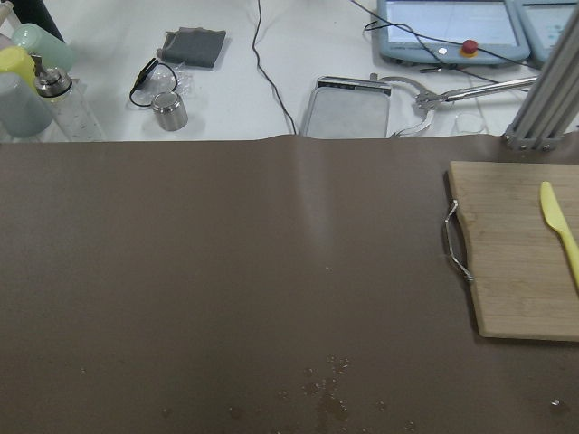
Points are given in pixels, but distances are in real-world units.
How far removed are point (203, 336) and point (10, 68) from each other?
1.760 ft

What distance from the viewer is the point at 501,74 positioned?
83.3 cm

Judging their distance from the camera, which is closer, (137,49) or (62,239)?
(62,239)

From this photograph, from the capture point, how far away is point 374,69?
0.865m

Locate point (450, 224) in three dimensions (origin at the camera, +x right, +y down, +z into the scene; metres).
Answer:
(0.205, 0.007, 0.539)

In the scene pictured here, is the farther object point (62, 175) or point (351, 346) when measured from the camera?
point (62, 175)

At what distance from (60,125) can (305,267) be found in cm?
47.0

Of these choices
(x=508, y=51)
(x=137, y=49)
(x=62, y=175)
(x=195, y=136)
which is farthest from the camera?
(x=137, y=49)

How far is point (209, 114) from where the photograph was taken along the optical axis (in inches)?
31.93

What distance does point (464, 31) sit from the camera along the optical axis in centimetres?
87.4

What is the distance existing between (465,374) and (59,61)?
807mm

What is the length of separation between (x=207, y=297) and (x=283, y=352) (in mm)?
112

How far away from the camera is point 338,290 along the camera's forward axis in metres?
0.502

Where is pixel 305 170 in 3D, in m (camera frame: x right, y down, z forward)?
(0.022, -0.070, 0.598)

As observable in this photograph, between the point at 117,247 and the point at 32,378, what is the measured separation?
0.173 meters

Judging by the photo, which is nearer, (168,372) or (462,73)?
(168,372)

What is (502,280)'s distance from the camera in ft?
1.581

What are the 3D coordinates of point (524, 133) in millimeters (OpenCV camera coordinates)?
(320, -118, 575)

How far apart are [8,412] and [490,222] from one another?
589mm

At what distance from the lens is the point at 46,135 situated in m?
0.695

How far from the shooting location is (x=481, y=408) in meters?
0.429

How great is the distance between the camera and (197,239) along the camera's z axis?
0.546m

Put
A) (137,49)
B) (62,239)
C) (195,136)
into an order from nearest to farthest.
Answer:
(62,239) → (195,136) → (137,49)
